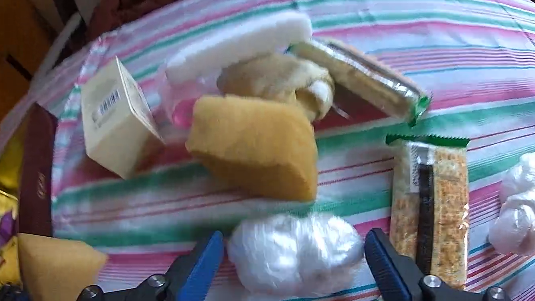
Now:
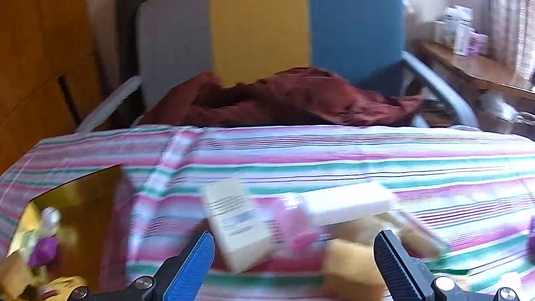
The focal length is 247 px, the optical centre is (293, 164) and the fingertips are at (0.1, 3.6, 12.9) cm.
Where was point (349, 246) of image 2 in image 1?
[218, 102]
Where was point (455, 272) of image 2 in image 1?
[443, 142]
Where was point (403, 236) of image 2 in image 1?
[346, 83]
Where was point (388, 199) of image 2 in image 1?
[300, 18]
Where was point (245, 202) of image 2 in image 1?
[114, 84]
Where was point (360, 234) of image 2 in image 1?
[257, 83]
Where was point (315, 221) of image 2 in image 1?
[183, 76]
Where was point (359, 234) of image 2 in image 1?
[255, 83]
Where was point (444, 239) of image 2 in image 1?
[421, 88]
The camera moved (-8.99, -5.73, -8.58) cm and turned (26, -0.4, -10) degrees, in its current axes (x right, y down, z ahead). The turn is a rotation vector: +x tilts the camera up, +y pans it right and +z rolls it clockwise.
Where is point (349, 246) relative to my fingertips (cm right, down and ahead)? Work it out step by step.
In image 1: (218, 102)
Lens distortion: small
Without the rotation = (218, 102) rotated by (-26, 0.4, 10) degrees = (223, 204)
Parallax in x = 223 - 349 = -126 px
Pixels from centre = 223 - 293 = -70 px
Depth = (focal length · move right - pixels from centre · move ahead) / parallax = (247 · (-8.99) - (-70) · (-8.58)) / (-126) = (-2220.53 - 600.6) / (-126) = -2821.13 / (-126) = 22.4 cm
Right of the camera ≈ 5.4 cm
Down from the camera ≈ 7.9 cm
Offset = (right, down, depth) - fingertips = (5.4, 7.9, 22.4) - (0.1, 3.6, 12.9) = (5.3, 4.3, 9.5) cm
Would the fingertips close on that exact spot? no
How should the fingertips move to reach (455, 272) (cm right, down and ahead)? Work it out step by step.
In image 1: (443, 142)
Lens distortion: too large to triangulate
Depth ≈ 21.7 cm
Right of the camera ≈ 18.5 cm
Down from the camera ≈ 12.4 cm
Offset = (right, down, depth) - fingertips = (18.5, 12.4, 21.7) - (0.1, 3.6, 12.9) = (18.4, 8.8, 8.8) cm
Would the fingertips close on that exact spot? no
